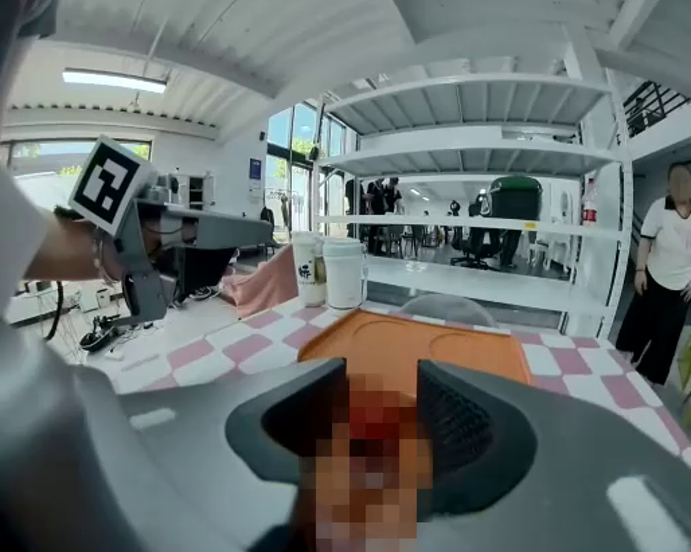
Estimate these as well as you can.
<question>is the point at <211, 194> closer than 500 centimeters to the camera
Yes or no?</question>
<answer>yes</answer>
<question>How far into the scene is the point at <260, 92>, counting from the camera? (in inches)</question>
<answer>The point at <260, 92> has a depth from the camera of 78.3 inches.</answer>
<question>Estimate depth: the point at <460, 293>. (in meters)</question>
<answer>The depth of the point at <460, 293> is 0.998 meters.</answer>
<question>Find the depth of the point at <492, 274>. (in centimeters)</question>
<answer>Measured from the camera, the point at <492, 274> is 129.1 centimeters away.</answer>
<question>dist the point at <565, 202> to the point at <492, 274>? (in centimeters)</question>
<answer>The distance from the point at <565, 202> to the point at <492, 274> is 343.1 centimeters.</answer>
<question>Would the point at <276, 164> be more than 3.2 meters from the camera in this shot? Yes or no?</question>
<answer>yes</answer>
